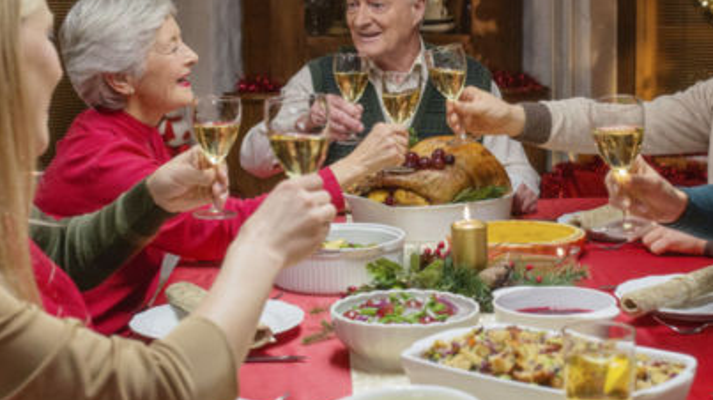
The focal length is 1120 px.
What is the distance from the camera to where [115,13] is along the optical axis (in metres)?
2.56

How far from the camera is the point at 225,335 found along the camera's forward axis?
122cm

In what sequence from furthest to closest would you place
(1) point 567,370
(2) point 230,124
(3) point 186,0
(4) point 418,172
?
1. (3) point 186,0
2. (4) point 418,172
3. (2) point 230,124
4. (1) point 567,370

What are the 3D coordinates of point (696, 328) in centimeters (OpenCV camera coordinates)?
(57, 21, 184)

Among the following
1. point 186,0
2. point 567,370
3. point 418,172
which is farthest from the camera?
point 186,0

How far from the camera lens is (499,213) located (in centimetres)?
271

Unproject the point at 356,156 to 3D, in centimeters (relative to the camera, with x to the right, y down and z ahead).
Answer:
(0, -10, 252)

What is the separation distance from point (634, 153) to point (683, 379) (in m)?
0.68

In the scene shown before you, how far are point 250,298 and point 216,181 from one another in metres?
0.65

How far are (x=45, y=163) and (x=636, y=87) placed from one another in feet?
9.77

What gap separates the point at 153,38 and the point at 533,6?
3.47m

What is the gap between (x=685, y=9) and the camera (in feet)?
18.0

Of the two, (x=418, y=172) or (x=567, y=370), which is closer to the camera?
(x=567, y=370)

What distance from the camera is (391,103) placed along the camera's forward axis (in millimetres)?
2451

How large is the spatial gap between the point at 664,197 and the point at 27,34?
4.27 ft

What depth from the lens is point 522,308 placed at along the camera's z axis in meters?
1.79

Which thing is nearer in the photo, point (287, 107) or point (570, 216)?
point (287, 107)

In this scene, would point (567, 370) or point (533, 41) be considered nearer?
point (567, 370)

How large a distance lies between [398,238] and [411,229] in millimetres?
344

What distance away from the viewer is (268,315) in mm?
1897

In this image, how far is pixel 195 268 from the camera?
243 centimetres

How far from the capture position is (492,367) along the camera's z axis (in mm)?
1400

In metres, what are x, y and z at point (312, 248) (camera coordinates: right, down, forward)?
(-0.05, 0.06, 1.35)
